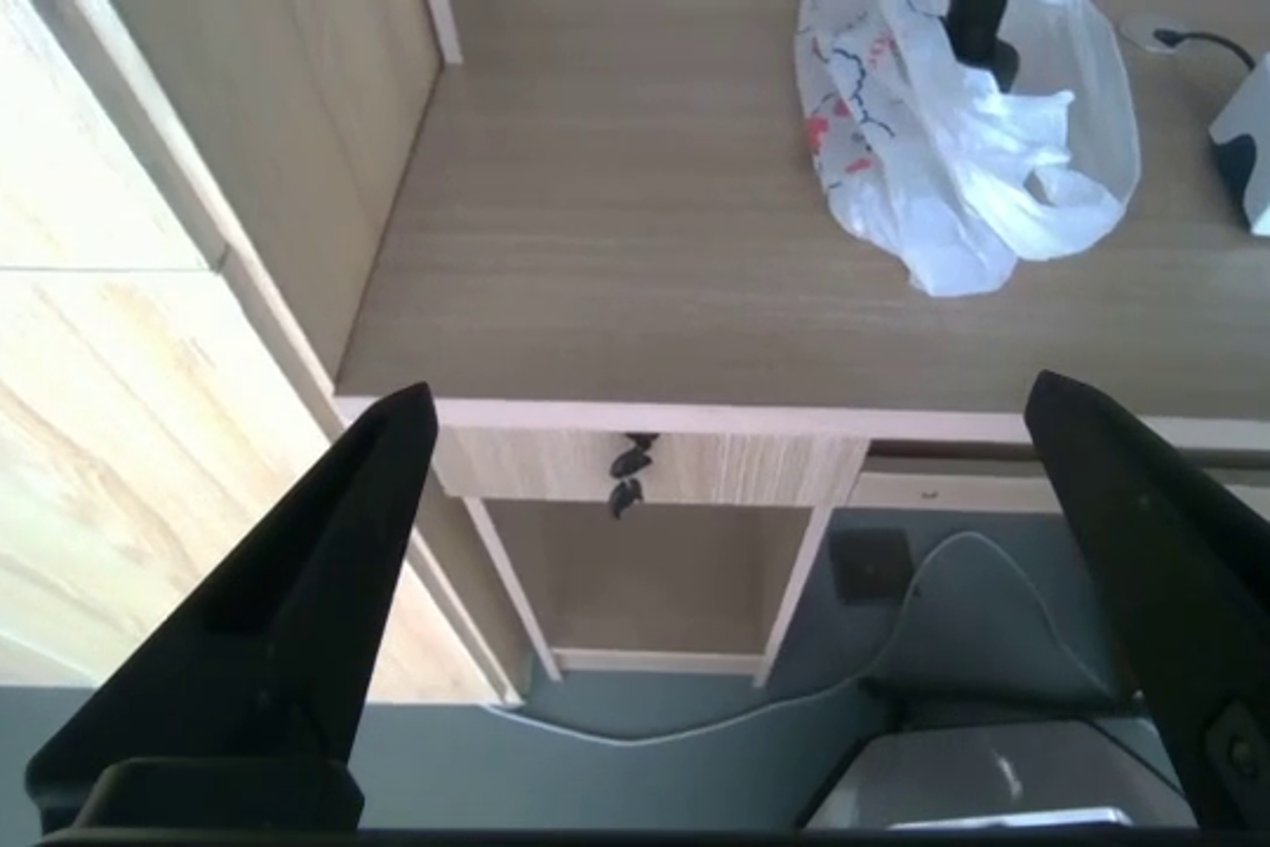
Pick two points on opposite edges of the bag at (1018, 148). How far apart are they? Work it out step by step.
Actual size ≈ 20.3 cm
Edges: (812, 148), (1137, 148)
Size in the image = 1137 - 812 = 325 px
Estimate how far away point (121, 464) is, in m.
0.476
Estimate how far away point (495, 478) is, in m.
0.529
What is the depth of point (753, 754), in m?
0.982
